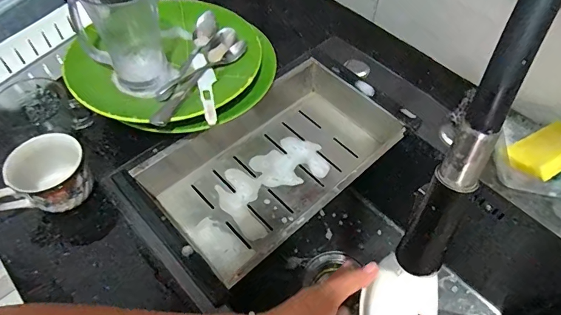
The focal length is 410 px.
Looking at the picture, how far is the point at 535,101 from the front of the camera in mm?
546

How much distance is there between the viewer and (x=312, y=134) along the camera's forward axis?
0.617 meters

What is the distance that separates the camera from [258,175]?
0.572m

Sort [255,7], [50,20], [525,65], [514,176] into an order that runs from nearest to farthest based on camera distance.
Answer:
[525,65] → [514,176] → [50,20] → [255,7]

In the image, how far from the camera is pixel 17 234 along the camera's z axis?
1.554ft

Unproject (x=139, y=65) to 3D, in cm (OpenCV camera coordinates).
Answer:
(-17.8, -11.7, 52.1)

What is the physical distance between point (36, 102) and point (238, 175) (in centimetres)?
27.8

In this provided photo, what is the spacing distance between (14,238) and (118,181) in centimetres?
12.2

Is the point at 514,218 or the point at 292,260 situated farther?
the point at 292,260

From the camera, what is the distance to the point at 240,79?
1.714 ft

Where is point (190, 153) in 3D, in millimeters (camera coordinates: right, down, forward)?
(-126, -5, 577)

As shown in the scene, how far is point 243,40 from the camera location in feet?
1.802

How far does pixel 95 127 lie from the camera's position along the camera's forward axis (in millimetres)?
544

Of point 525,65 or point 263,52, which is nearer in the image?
point 525,65

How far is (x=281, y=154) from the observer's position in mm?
593

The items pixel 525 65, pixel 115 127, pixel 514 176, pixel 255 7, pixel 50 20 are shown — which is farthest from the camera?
pixel 255 7

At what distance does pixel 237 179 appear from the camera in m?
0.566

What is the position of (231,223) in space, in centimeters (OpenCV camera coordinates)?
(-6.3, 8.4, 53.2)

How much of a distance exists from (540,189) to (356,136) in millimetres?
250

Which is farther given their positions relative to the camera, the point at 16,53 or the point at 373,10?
the point at 373,10

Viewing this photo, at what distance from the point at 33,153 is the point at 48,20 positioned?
257mm

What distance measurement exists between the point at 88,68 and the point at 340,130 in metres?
0.363

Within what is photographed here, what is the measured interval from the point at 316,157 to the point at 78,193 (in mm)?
305
